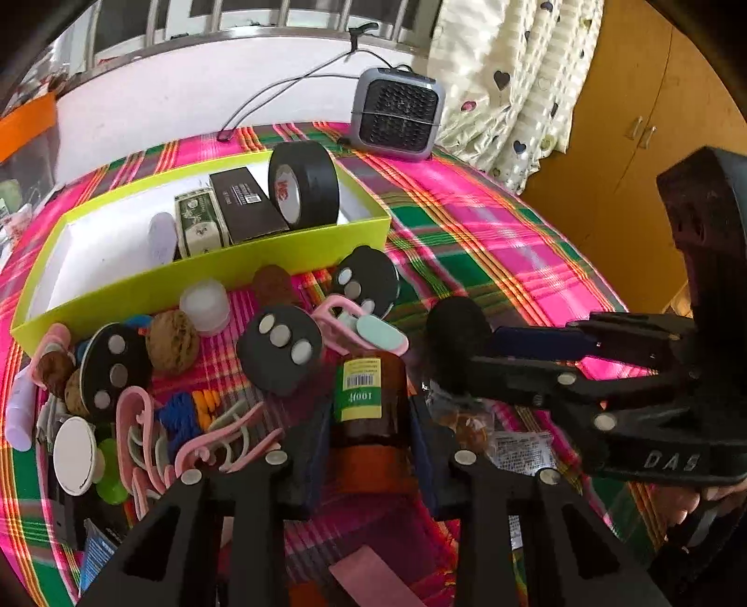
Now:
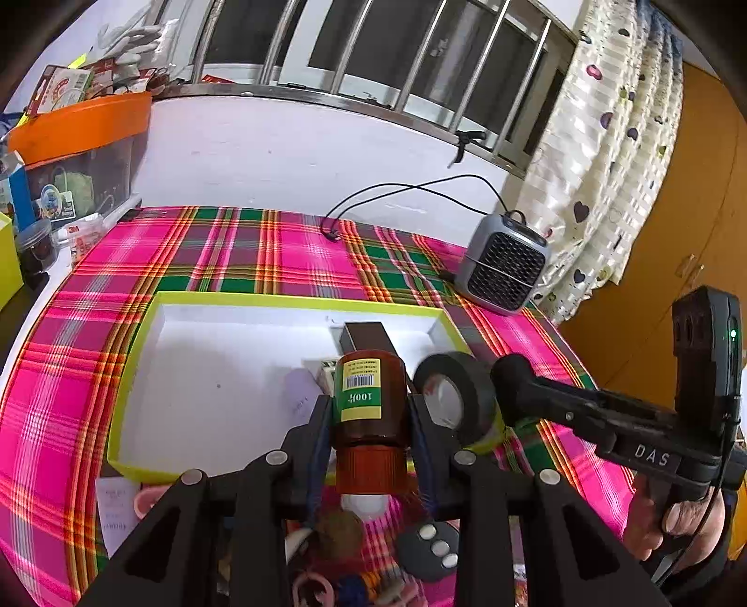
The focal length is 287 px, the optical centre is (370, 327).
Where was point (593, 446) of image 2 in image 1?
[547, 267]
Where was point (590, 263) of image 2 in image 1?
[529, 131]
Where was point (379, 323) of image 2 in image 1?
[244, 168]
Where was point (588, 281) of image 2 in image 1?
[530, 150]
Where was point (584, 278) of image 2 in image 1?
[525, 148]
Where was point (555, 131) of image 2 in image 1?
[451, 7]
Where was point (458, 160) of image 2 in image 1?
[352, 52]
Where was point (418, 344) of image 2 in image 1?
hidden
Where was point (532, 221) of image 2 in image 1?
[445, 91]
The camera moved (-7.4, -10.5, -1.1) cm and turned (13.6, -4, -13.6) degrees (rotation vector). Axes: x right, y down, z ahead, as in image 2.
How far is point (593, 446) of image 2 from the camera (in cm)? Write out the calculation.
In image 1: (547, 267)
Lens distortion: too large to triangulate
Estimated depth ≈ 25.4 cm
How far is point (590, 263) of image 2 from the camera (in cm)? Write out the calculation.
In image 1: (529, 131)
Lens distortion: too large to triangulate
Estimated depth ≈ 74.8 cm
